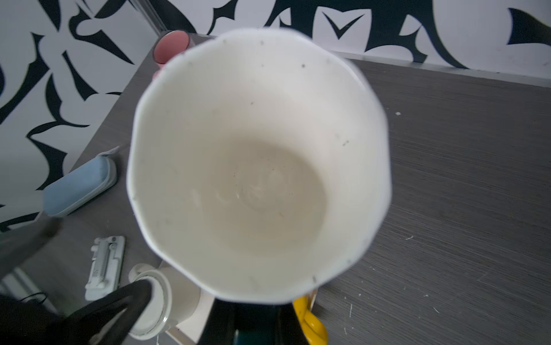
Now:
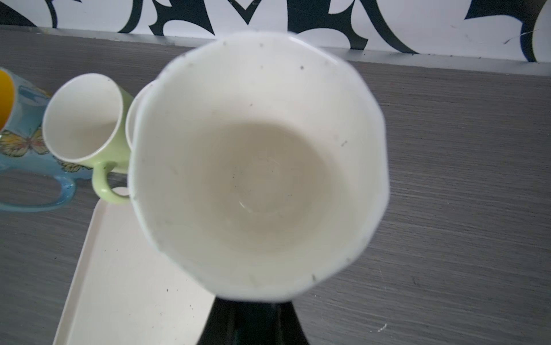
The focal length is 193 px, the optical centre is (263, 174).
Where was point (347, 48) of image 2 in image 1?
[410, 61]
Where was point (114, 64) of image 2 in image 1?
hidden
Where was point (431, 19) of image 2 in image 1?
[479, 43]
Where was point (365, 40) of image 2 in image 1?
[425, 56]
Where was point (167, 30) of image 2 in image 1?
hidden
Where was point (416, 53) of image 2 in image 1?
[467, 68]
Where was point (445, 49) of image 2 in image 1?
[492, 67]
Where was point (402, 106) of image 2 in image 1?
[448, 100]
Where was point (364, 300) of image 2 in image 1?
[397, 218]
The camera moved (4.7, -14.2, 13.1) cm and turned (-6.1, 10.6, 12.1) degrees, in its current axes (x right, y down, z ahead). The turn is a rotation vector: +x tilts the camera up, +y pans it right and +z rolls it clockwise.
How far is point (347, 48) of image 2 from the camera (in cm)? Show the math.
In image 1: (410, 61)
Lens distortion: small, but non-square pixels can throw off triangulation
Depth by eye ≈ 30.3 cm
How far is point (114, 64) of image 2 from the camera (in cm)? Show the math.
In image 1: hidden, so can't triangulate
Depth by eye ≈ 32.1 cm
